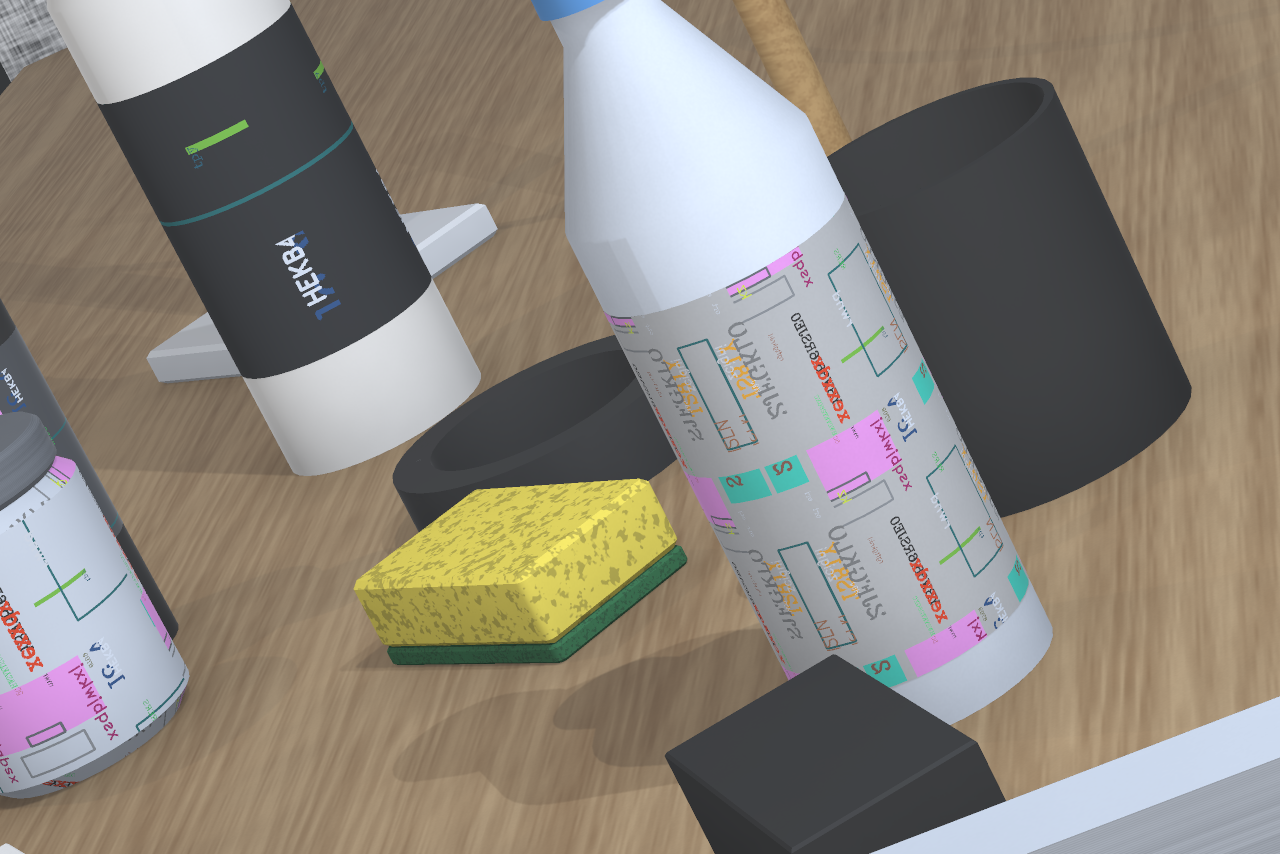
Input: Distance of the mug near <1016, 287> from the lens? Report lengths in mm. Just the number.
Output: 1168
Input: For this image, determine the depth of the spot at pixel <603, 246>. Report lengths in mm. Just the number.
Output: 1048
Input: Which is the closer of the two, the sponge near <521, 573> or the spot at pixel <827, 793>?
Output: spot at pixel <827, 793>
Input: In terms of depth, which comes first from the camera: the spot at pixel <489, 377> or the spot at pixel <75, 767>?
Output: spot at pixel <75, 767>
